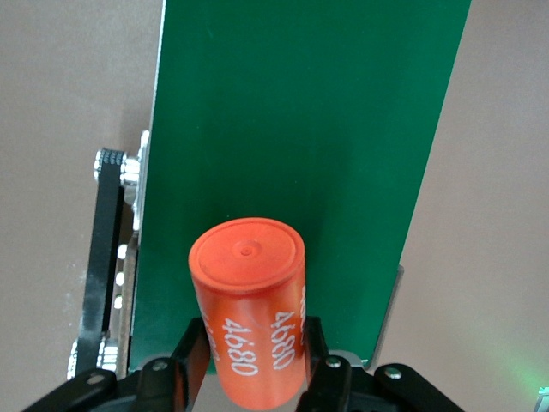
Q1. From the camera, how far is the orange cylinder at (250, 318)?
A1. About 0.122 metres

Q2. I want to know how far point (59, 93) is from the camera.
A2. About 0.194 metres

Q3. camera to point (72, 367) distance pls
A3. About 0.169 metres

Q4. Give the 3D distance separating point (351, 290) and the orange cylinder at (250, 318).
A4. About 0.093 metres

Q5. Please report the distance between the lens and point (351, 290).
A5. About 0.198 metres

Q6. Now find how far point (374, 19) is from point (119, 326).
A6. About 0.200 metres

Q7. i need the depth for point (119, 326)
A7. About 0.171 metres

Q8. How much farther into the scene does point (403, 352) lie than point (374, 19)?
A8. About 0.160 metres

